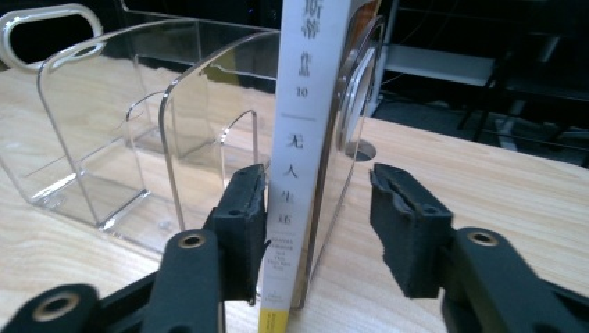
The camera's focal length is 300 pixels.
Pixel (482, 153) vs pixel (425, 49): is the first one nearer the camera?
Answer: yes
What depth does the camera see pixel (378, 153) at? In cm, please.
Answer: around 32.9cm
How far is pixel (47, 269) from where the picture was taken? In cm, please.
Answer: around 19.8cm
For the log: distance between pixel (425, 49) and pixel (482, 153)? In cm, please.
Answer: around 152.6cm
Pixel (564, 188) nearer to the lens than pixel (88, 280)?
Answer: no
